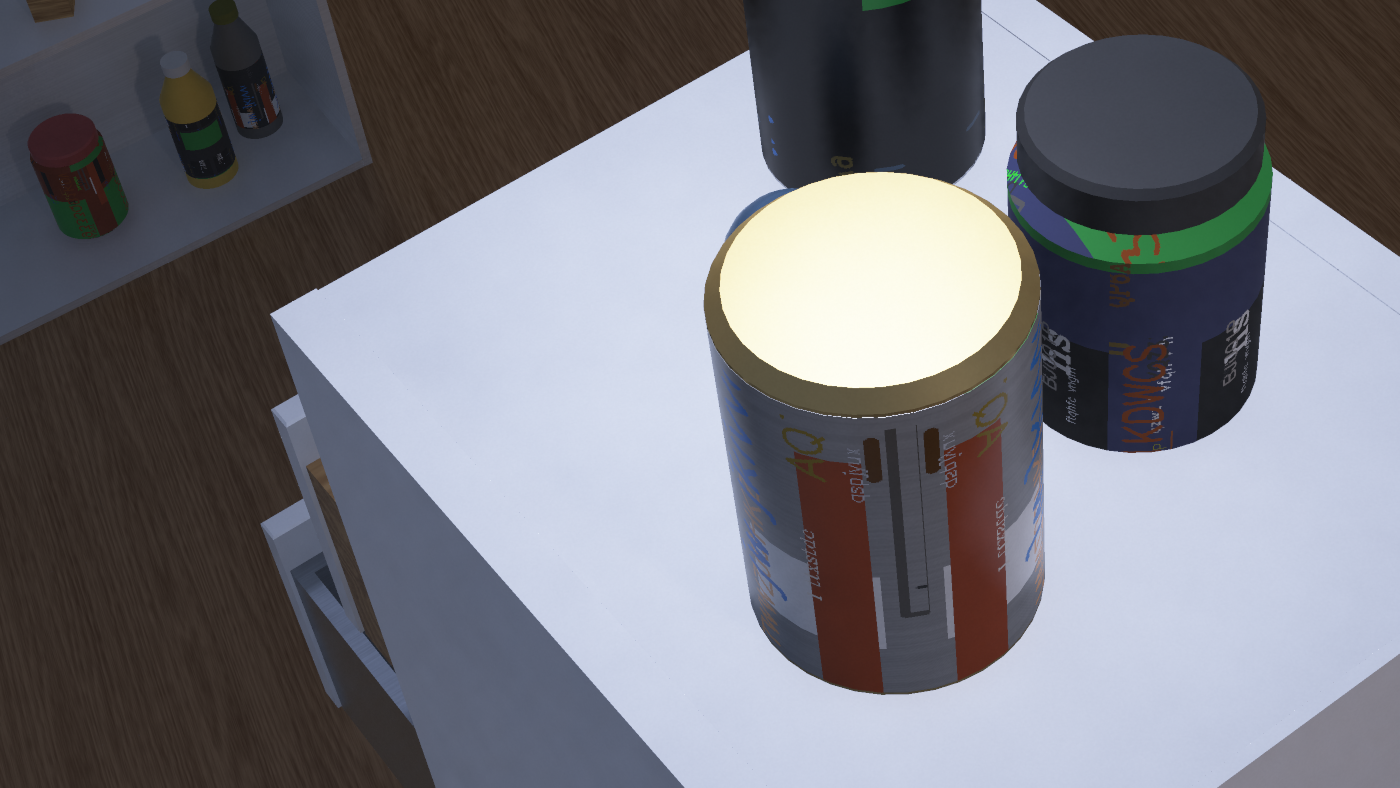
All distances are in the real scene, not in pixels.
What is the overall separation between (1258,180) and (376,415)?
0.246 metres

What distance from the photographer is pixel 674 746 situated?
0.592 metres

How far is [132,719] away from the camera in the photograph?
2.270 metres

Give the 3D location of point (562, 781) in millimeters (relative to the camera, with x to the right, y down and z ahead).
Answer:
(-39, 110, 698)

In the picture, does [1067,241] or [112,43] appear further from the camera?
[112,43]

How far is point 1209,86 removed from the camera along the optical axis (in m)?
0.588

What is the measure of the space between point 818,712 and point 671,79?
223.8cm

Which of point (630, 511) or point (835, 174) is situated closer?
point (630, 511)

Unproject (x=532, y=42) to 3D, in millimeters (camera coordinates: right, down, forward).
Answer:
(-195, -409, 2861)

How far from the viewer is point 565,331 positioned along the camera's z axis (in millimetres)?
690

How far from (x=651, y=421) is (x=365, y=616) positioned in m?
0.350

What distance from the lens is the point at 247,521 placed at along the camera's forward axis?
7.927ft

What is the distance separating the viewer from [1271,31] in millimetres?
2728

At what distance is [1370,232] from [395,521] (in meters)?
1.967

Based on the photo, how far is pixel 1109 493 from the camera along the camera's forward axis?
62.9cm

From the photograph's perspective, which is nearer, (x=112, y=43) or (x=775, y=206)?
(x=775, y=206)

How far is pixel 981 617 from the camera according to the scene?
1.892 feet

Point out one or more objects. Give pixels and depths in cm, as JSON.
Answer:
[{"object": "can", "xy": [883, 427], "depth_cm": 51.8}]
